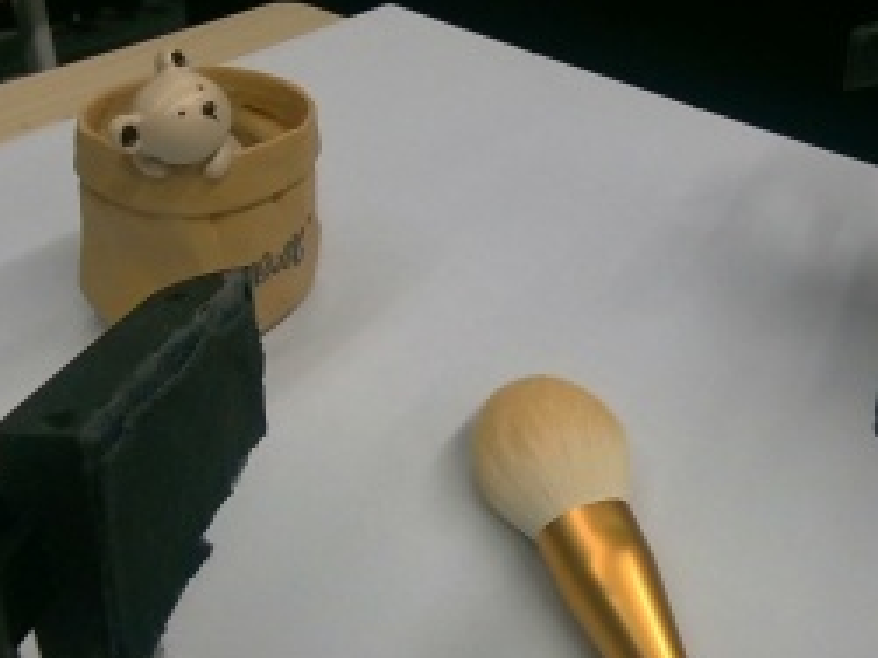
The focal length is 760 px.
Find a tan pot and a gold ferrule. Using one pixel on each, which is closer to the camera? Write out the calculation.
Tan pot: at (176, 229), depth ≈ 23.2 cm
Gold ferrule: at (592, 547), depth ≈ 20.3 cm
Depths: 20.3 < 23.2
Answer: gold ferrule
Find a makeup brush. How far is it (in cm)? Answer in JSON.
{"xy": [547, 432], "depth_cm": 22.2}
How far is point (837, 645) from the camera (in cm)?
21.5
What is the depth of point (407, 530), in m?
0.225
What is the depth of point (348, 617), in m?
0.201
